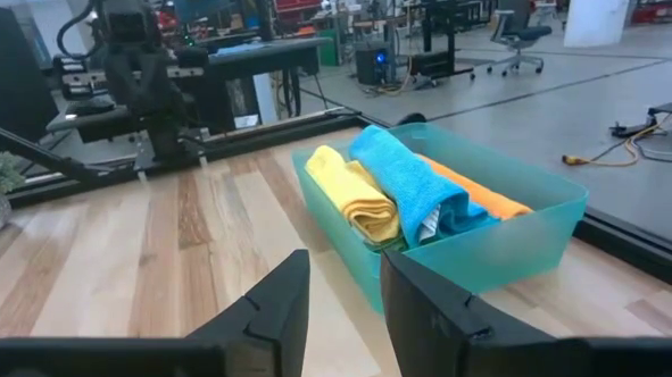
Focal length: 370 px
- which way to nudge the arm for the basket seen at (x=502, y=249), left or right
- right
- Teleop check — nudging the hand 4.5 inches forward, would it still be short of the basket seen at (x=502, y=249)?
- yep
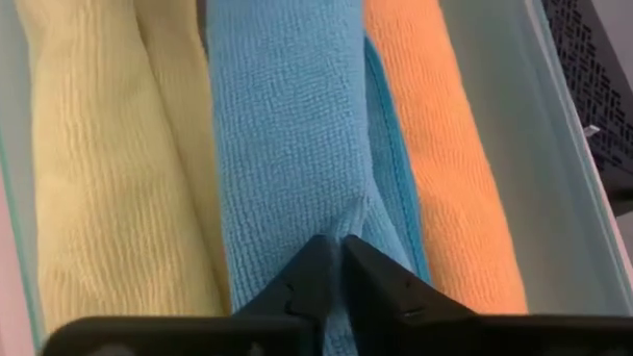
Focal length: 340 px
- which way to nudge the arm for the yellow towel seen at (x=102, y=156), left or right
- left
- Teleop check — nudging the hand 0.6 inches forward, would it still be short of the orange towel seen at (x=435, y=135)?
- yep
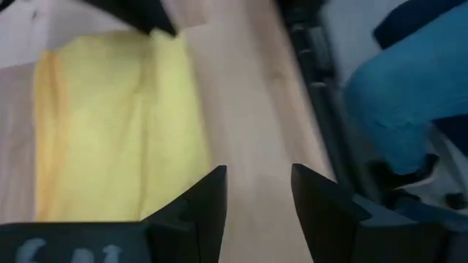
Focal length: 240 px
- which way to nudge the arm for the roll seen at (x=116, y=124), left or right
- left
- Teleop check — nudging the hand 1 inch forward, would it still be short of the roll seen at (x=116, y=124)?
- yep
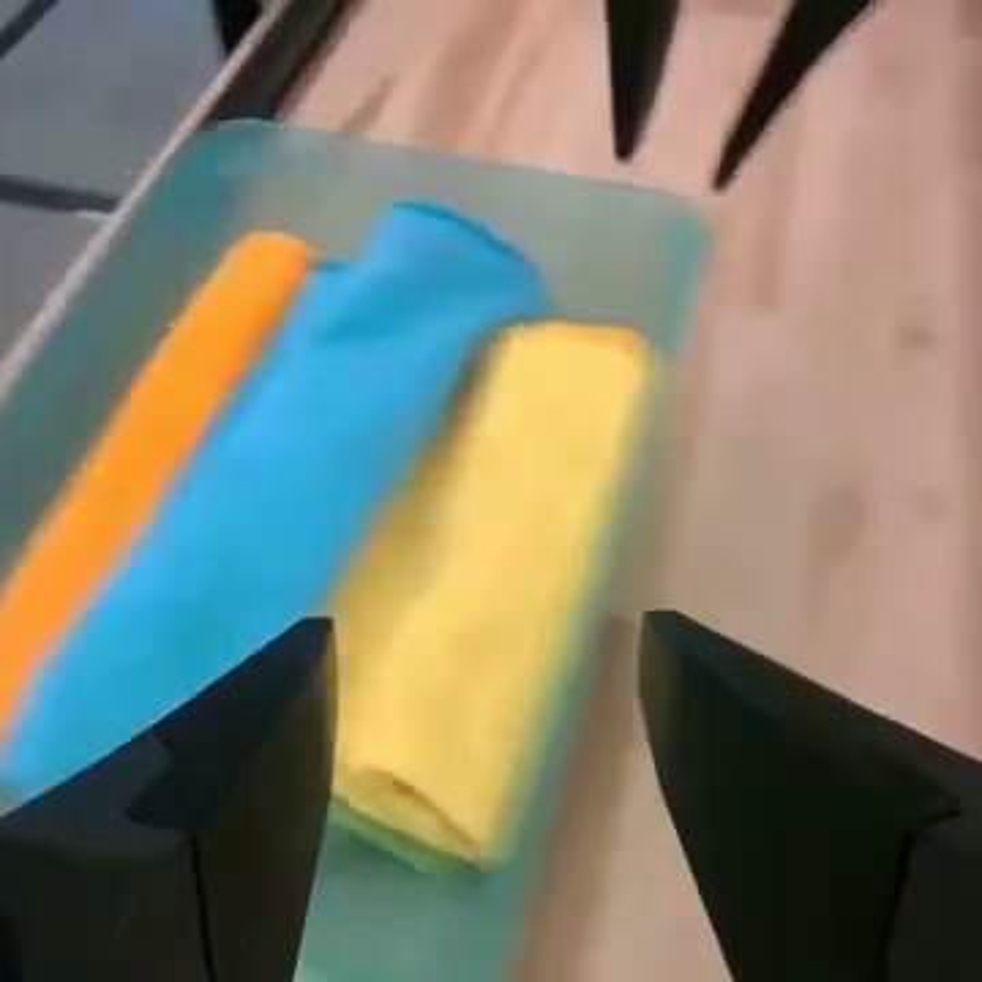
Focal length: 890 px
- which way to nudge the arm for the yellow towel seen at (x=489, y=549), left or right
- right
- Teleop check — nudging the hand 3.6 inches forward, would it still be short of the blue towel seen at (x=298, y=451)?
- yep
